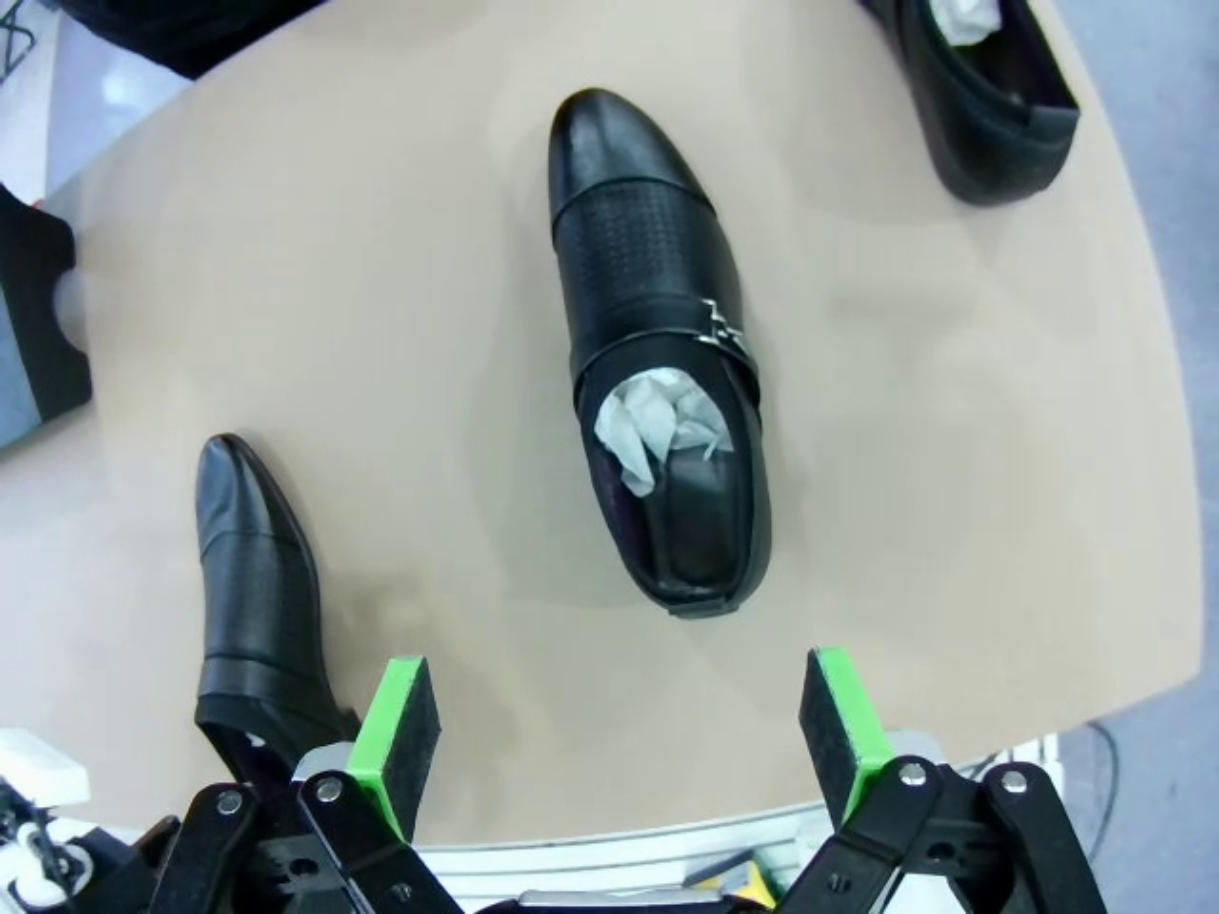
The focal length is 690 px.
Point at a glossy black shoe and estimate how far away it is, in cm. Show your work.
Location: (640, 246)
Endpoints: (571, 363), (741, 340)
Size in the image = √((741 − 571)² + (363 − 340)²) = 172 px
Physical size ≈ 7.5 cm
Distance from the camera = focal length × physical size / size in the image = 690 × 7.5 / 172 = 30.1 cm
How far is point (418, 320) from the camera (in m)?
0.39
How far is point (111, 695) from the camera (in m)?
0.48
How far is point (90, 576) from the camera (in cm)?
47.0
